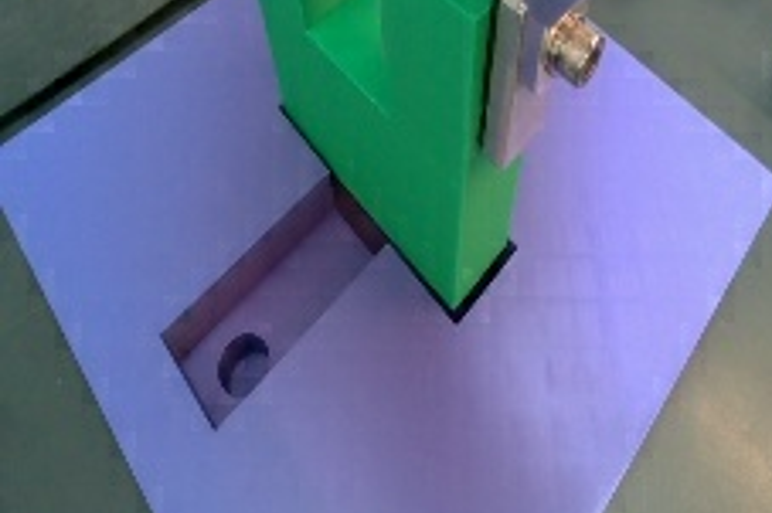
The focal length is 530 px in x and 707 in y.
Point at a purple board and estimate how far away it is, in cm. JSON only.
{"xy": [399, 460], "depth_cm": 16.6}
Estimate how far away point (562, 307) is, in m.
0.190
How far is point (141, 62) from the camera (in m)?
0.232
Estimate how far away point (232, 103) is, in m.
0.224
